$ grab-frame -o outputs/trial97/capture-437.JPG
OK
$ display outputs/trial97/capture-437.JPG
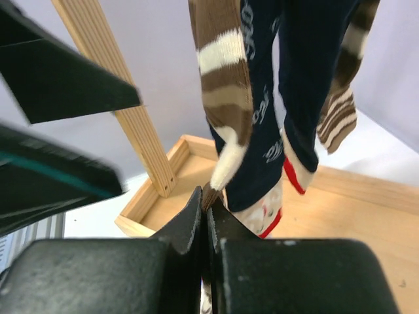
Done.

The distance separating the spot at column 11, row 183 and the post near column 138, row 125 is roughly 32.3 cm.
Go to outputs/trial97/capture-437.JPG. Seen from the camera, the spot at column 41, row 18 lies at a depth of 37.9 cm.
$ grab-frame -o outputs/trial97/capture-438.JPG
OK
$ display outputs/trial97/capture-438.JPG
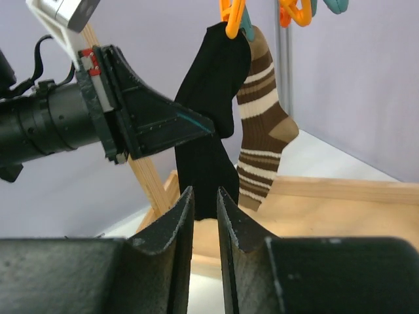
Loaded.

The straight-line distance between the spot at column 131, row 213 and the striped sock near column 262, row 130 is 47.0 cm.
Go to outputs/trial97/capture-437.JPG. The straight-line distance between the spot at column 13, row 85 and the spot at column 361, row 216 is 47.7 cm.
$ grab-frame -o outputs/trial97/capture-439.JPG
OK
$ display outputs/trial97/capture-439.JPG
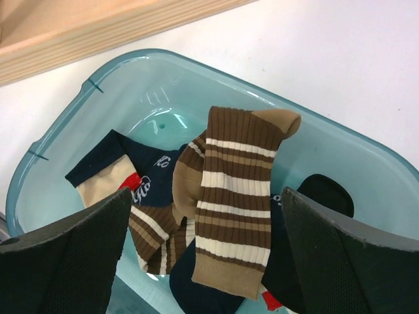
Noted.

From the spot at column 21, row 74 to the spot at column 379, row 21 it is 54.9 cm.
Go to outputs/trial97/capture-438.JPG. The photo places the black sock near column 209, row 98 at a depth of 26.4 cm.
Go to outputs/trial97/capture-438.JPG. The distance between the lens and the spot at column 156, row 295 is 5.4 cm.
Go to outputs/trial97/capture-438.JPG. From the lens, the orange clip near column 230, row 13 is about 25.4 cm away.
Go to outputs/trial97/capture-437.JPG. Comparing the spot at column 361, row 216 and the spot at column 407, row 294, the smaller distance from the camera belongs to the spot at column 407, row 294.
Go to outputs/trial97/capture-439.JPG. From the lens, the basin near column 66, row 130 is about 28.7 cm away.
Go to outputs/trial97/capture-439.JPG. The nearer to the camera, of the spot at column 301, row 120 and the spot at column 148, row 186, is the spot at column 301, row 120.
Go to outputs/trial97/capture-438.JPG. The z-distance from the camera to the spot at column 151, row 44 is 54.0 cm.
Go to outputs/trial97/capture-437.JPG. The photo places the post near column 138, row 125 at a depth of 40.0 cm.
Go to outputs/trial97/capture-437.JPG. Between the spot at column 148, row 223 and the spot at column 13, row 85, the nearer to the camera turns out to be the spot at column 13, row 85.
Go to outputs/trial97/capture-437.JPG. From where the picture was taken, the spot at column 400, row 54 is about 47.1 cm away.
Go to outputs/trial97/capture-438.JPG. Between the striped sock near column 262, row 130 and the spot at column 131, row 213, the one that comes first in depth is the striped sock near column 262, row 130.
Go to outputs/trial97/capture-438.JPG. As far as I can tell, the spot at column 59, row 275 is 3.1 cm from the camera.
